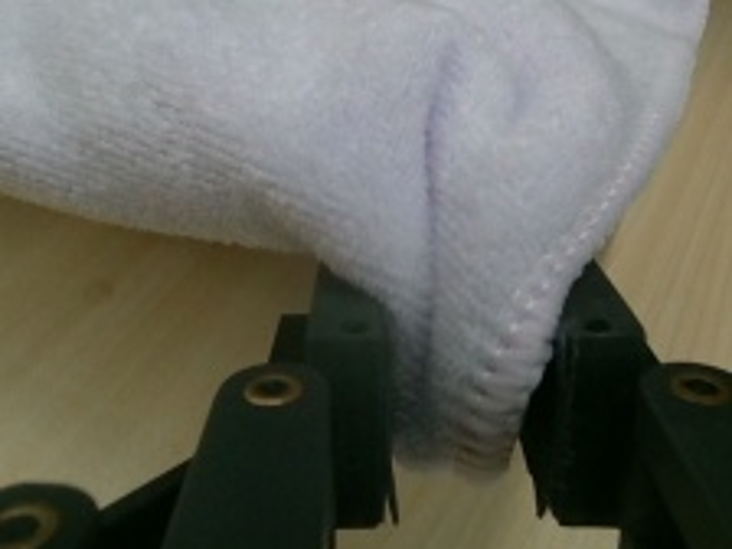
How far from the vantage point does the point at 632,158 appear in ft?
0.311

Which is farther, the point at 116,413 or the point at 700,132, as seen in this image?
the point at 700,132

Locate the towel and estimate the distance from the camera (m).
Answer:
(227, 50), 0.088 m

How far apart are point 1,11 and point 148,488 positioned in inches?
2.55

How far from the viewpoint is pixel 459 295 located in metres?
0.087

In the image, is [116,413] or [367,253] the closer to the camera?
[367,253]

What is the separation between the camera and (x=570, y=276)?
3.41 inches

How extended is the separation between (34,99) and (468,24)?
0.058 metres

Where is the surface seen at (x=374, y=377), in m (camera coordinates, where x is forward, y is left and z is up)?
(0.078, -0.001, -0.011)

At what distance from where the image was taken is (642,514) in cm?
7.4

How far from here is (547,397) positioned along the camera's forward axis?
8.4 cm

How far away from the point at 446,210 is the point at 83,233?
0.115 metres

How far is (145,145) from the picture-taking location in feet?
0.287

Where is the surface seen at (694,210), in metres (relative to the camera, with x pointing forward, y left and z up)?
(0.225, -0.106, 0.021)

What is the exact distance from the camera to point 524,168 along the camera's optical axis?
0.287 ft

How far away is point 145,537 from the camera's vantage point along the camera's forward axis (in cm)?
6.6

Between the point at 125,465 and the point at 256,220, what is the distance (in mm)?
84

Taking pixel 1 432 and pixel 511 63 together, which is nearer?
pixel 511 63
